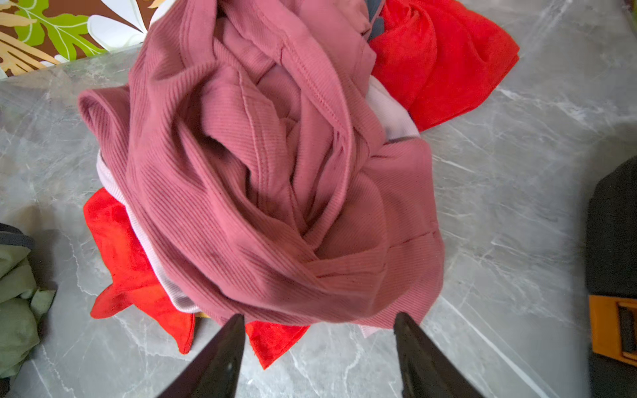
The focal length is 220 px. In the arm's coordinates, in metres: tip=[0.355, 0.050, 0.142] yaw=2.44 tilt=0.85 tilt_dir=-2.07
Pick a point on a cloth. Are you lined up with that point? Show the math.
Cloth: at (456, 53)
Going straight down, the gripper lands at: (329, 316)
Gap right in the picture ≈ 0.136 m
Gap up in the picture ≈ 0.238 m
Picture right, in the arm's axes = (cos(yaw), sin(yaw)) = (cos(2.44), sin(2.44)) = (-0.764, 0.645)
Picture up, in the arm's axes = (-sin(yaw), cos(yaw)) = (-0.645, -0.764)
Move = gap right * picture right + gap up * picture up = 0.136 * (-0.764, 0.645) + 0.238 * (-0.645, -0.764) = (-0.257, -0.094) m
New position = tip + move = (0.355, 0.050) + (-0.257, -0.094) = (0.098, -0.044) m
Length of the move = sqrt((-0.257)^2 + (-0.094)^2) = 0.274 m
Lined up (within 0.02 m)? 0.274 >= 0.02, so no
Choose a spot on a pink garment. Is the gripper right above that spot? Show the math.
Pink garment: at (284, 210)
Going straight down, the gripper lands at: (329, 316)
Gap right in the picture ≈ -0.020 m
Gap up in the picture ≈ 0.052 m
Picture right, in the arm's axes = (cos(yaw), sin(yaw)) = (cos(2.44), sin(2.44)) = (-0.764, 0.645)
Picture up, in the arm's axes = (-sin(yaw), cos(yaw)) = (-0.645, -0.764)
Move = gap right * picture right + gap up * picture up = -0.020 * (-0.764, 0.645) + 0.052 * (-0.645, -0.764) = (-0.018, -0.053) m
New position = tip + move = (0.355, 0.050) + (-0.018, -0.053) = (0.337, -0.003) m
Length of the move = sqrt((-0.018)^2 + (-0.053)^2) = 0.056 m
Lined up (within 0.02 m)? 0.056 >= 0.02, so no
